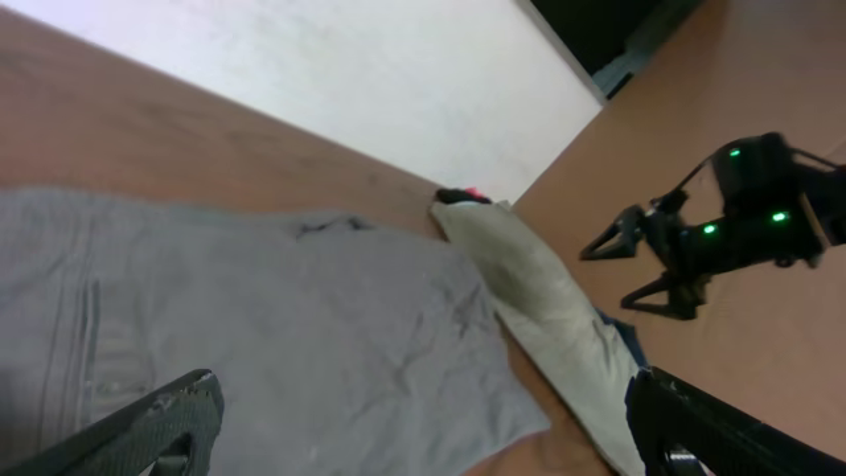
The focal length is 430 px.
Q1. gap between jaw tips and the grey cloth at <324, 306>? Tell me briefly.
A1. About 0.318 meters from the grey cloth at <324, 306>.

